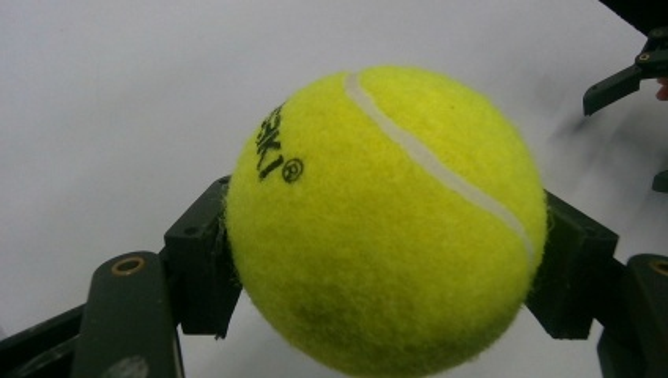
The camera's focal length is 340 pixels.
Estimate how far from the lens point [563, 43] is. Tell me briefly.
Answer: In camera coordinates, point [563, 43] has a depth of 13.6 inches.
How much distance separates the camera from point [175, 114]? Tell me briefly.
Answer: The camera is separated from point [175, 114] by 8.5 inches.
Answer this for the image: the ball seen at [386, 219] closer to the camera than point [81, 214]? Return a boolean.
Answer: True
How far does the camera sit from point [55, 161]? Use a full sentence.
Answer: The distance between the camera and point [55, 161] comes out to 7.4 inches.
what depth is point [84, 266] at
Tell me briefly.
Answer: Point [84, 266] sits 6.7 inches from the camera.
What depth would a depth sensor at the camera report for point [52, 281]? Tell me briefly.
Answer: The distance from the camera to point [52, 281] is 6.5 inches.
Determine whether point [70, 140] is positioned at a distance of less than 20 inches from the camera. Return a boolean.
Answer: True
